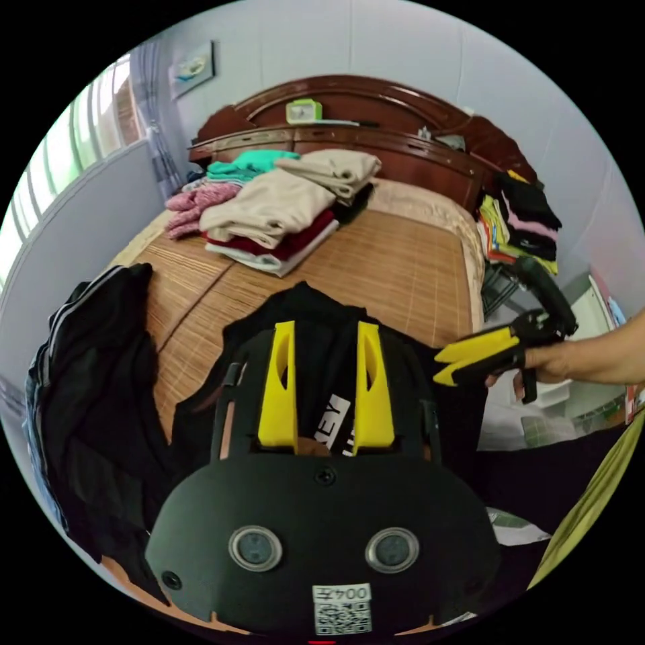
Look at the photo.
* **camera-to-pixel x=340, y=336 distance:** 38.1 cm
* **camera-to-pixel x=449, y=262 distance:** 55.0 cm
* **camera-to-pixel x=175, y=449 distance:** 26.2 cm
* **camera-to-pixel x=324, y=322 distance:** 39.6 cm
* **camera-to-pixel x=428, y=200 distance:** 67.6 cm
